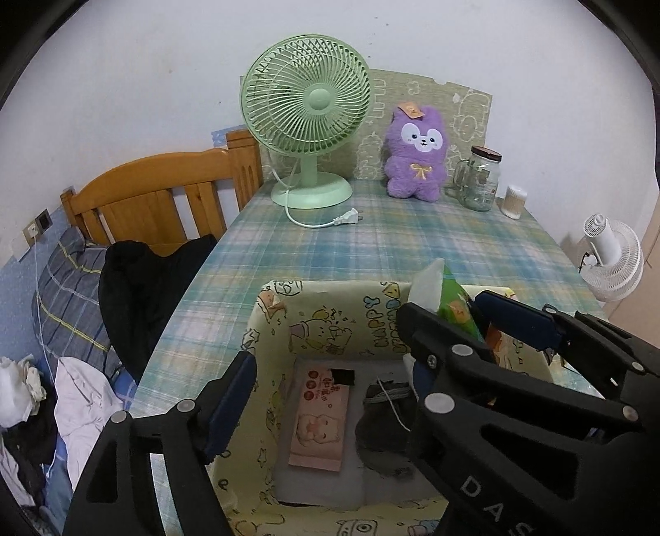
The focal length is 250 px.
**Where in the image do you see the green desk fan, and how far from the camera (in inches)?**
(307, 116), 12.2 inches

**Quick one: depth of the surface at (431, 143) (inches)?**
Approximately 17.1 inches.

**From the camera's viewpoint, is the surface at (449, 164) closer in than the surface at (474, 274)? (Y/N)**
N.

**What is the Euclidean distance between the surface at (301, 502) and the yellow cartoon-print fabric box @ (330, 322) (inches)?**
Approximately 5.6 inches.

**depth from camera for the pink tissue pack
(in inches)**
Approximately 7.0 inches.

